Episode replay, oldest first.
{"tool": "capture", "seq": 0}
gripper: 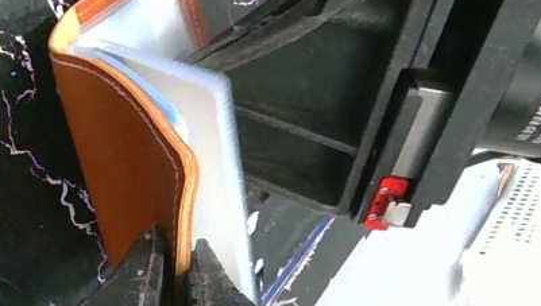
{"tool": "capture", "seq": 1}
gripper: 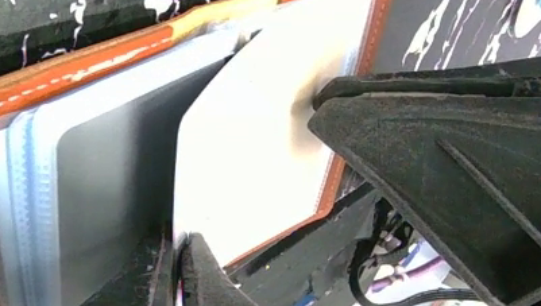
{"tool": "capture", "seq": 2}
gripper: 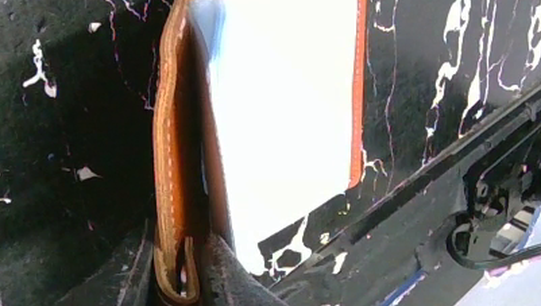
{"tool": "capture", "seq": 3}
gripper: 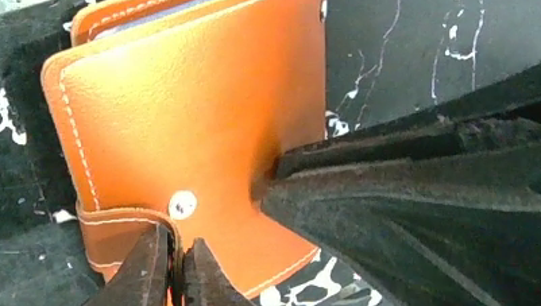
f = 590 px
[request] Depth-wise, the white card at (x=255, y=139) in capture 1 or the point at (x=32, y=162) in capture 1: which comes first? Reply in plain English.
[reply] For the white card at (x=255, y=139) in capture 1 versus the point at (x=32, y=162) in capture 1, closer to the camera is the point at (x=32, y=162) in capture 1.
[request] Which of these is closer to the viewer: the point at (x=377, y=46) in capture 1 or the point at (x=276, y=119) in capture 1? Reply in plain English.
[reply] Between the point at (x=377, y=46) in capture 1 and the point at (x=276, y=119) in capture 1, the lens is nearest to the point at (x=276, y=119) in capture 1.
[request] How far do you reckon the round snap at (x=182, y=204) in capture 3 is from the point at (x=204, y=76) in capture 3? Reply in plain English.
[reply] The point at (x=204, y=76) in capture 3 lies at a distance from the round snap at (x=182, y=204) in capture 3 of about 3.6 cm.
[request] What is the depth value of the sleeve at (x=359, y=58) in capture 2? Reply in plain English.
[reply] The photo places the sleeve at (x=359, y=58) in capture 2 at a depth of 25.3 cm.
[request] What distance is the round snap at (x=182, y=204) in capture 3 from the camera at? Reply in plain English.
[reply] The photo places the round snap at (x=182, y=204) in capture 3 at a depth of 15.7 cm.
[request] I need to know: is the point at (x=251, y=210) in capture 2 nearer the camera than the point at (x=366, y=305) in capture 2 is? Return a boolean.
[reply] true
